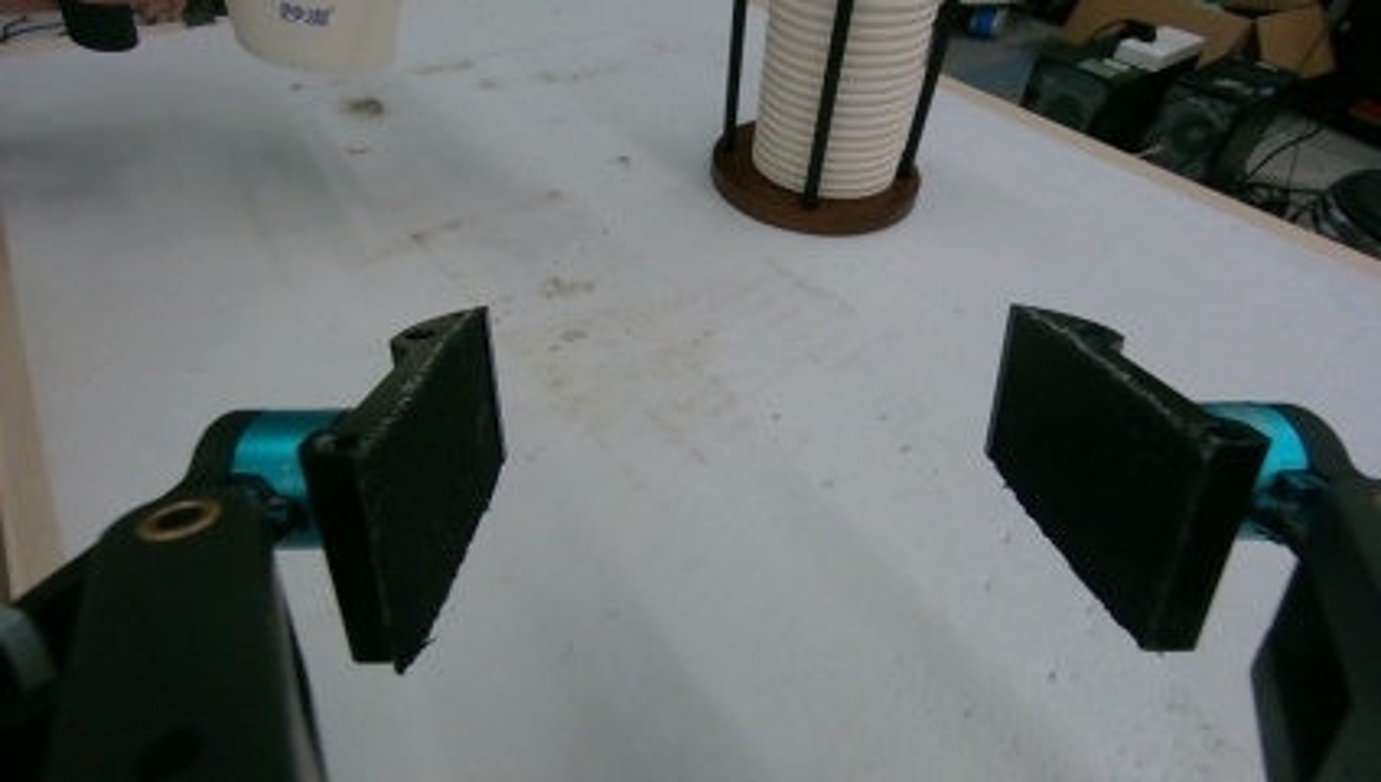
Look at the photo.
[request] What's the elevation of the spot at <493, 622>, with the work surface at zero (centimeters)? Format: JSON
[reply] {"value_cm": 0.0}
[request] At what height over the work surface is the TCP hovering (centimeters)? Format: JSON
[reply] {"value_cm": 9.4}
